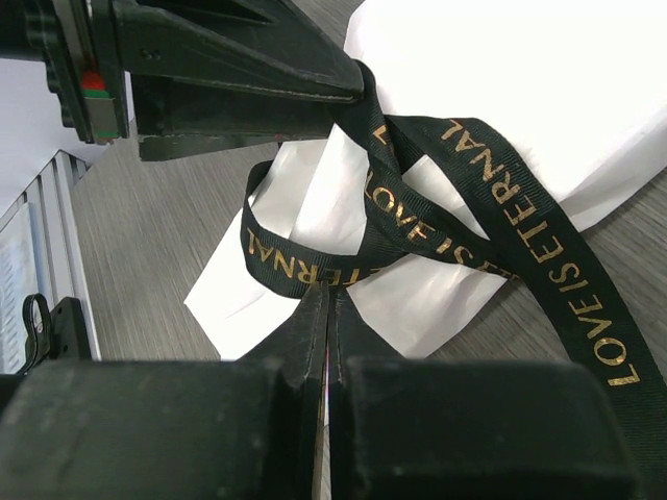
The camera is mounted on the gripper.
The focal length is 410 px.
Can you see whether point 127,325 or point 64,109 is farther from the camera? point 127,325
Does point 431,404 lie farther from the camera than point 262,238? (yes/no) no
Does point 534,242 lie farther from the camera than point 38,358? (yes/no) no
